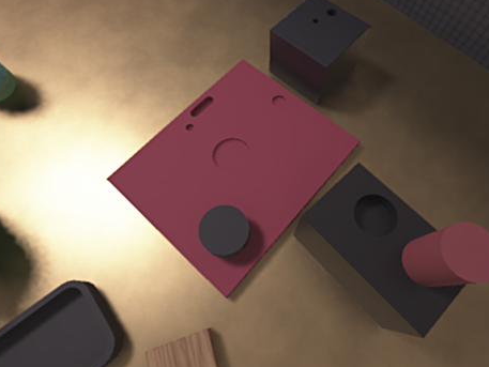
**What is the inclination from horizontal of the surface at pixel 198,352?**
0 deg

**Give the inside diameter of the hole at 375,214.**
3.2 cm

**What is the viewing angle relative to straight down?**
21 deg

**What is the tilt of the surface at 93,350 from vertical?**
90 deg

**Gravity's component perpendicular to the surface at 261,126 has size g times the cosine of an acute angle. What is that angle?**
0 deg

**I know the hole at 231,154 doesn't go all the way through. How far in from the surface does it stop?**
0.3 cm

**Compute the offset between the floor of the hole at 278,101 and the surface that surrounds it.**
0.3 cm

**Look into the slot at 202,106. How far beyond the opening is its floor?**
0.7 cm

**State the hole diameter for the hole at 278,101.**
1.5 cm

